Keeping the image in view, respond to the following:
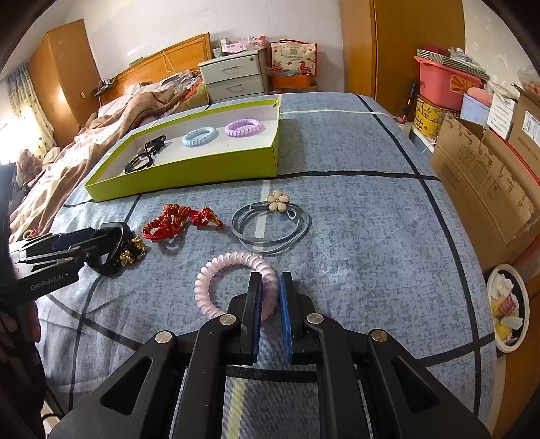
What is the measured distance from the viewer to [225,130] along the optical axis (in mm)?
260

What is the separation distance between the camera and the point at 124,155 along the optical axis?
11.32 inches

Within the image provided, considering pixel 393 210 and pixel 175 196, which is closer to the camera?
pixel 393 210

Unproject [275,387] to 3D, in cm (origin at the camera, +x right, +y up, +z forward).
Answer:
(0.3, -8.5, 8.6)

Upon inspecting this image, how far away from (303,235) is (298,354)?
0.09m

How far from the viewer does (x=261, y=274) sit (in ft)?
0.39

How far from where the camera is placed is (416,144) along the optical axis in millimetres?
760

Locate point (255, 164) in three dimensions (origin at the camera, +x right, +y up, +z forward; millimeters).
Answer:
(-12, 55, 180)

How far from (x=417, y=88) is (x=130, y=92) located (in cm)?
216.6

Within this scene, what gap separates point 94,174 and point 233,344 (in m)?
0.32

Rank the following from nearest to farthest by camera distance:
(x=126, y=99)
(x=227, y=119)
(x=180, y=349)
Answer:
(x=180, y=349)
(x=227, y=119)
(x=126, y=99)

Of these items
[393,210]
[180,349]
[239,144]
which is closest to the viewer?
[180,349]

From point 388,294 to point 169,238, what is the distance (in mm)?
172

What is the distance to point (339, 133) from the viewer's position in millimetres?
231

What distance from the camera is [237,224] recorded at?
0.16m

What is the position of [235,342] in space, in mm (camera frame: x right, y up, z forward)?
(-13, -44, 70)

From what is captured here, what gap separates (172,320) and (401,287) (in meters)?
0.15

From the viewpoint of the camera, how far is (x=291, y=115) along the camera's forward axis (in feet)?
0.93

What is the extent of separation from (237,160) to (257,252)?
3.40 inches

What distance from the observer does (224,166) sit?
183mm

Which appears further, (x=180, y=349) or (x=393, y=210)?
(x=393, y=210)

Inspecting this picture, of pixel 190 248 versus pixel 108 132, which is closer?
pixel 190 248

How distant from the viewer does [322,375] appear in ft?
0.17
